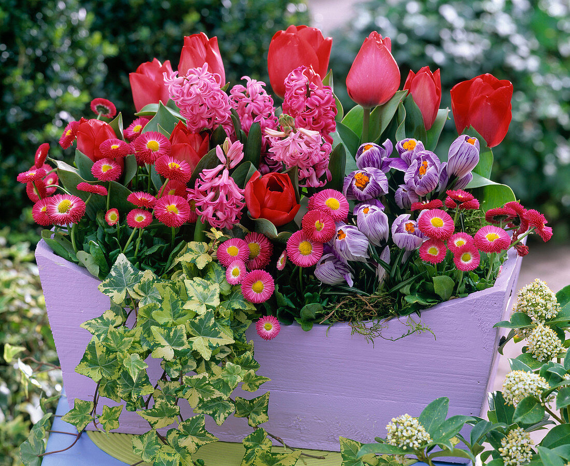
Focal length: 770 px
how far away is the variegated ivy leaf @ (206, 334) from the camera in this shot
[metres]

Approximately 0.649 m.

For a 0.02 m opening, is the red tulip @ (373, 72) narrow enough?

No.

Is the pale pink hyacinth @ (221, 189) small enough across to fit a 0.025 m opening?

No.

